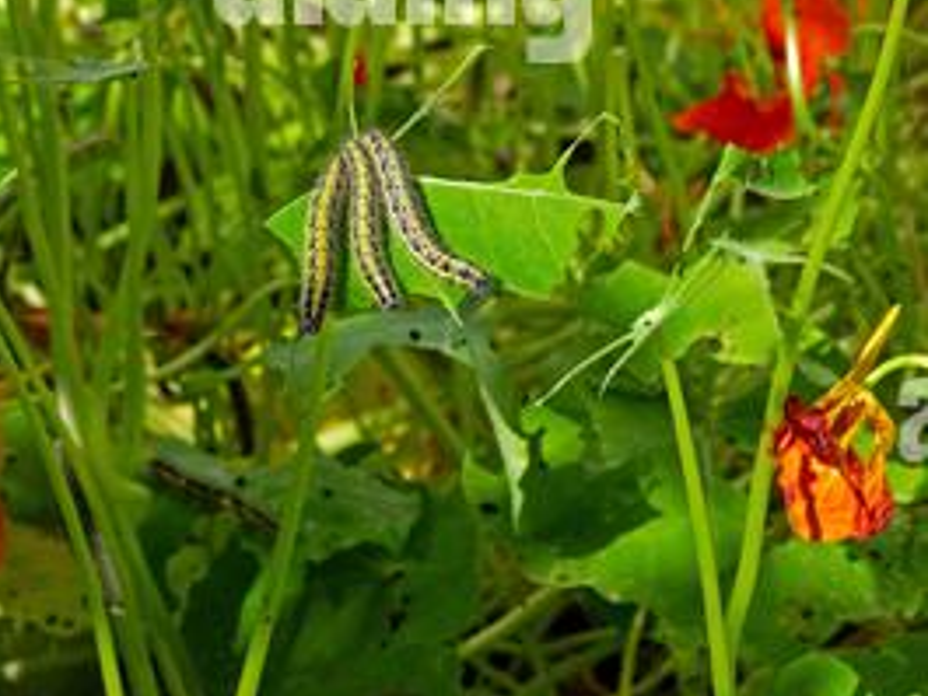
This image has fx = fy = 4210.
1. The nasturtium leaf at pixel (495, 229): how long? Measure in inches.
about 2.6 inches
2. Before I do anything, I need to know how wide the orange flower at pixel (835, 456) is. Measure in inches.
about 0.8 inches
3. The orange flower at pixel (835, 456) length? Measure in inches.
about 1.9 inches
